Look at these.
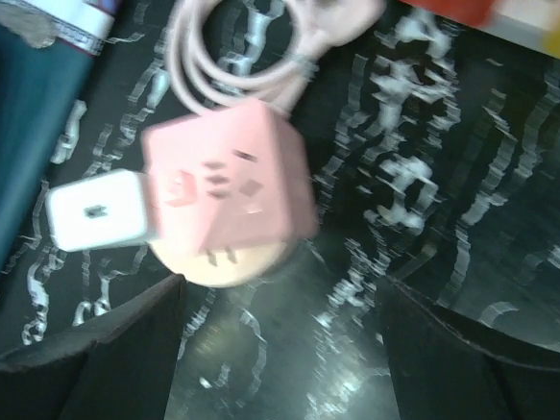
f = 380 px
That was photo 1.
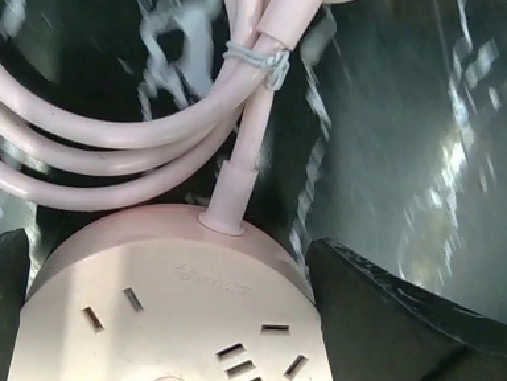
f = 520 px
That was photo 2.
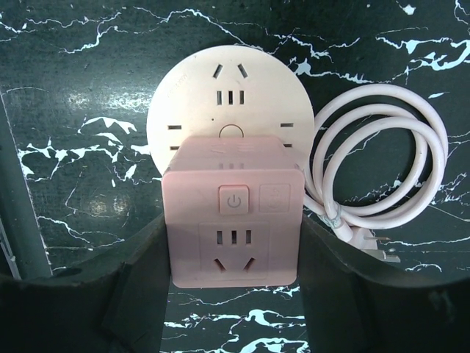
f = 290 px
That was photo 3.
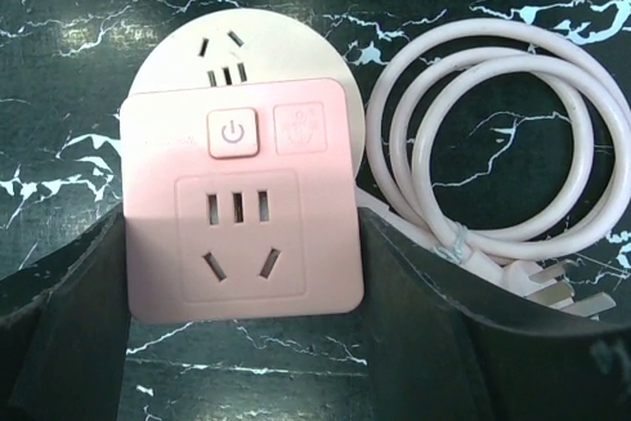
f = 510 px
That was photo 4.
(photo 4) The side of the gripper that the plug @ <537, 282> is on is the right.
